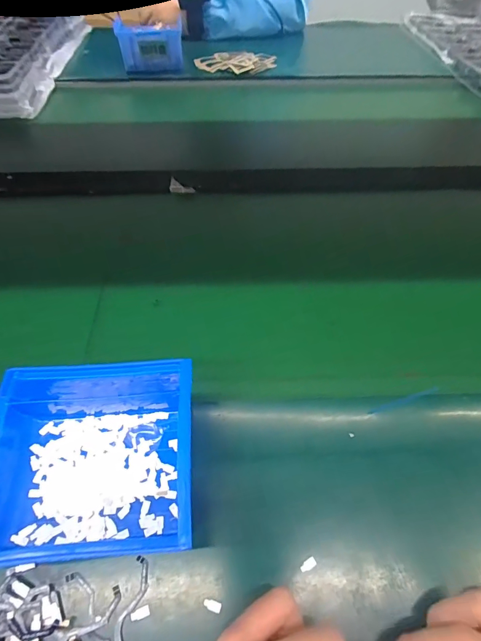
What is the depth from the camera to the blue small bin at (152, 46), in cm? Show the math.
Opposite edges: (113, 32), (182, 32)
True size across the view ≈ 13.2 cm
Size in the image = 182 - 113 = 69 px
Focal length ≈ 360 px
Depth = focal length * true size / size in the image = 360 * 13.2 / 69 = 68.9 cm
